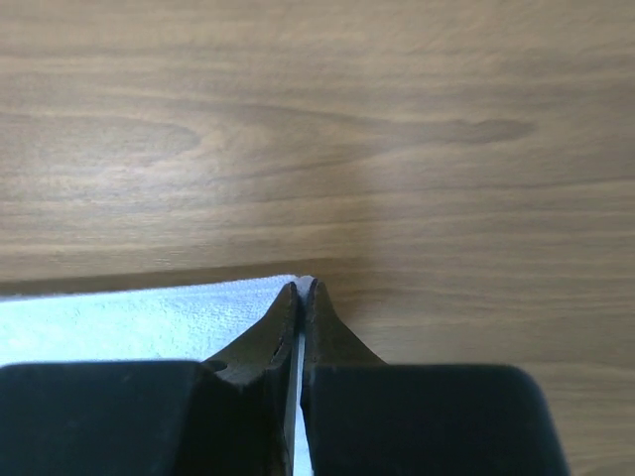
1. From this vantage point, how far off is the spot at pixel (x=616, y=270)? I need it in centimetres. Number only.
16.6
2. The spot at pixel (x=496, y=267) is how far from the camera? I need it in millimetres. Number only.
168
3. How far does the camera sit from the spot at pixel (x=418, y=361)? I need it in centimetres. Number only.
17.9
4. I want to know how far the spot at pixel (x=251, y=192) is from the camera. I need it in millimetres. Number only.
166
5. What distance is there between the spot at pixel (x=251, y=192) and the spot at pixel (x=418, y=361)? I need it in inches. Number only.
4.2
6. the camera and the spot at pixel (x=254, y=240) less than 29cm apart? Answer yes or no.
Yes
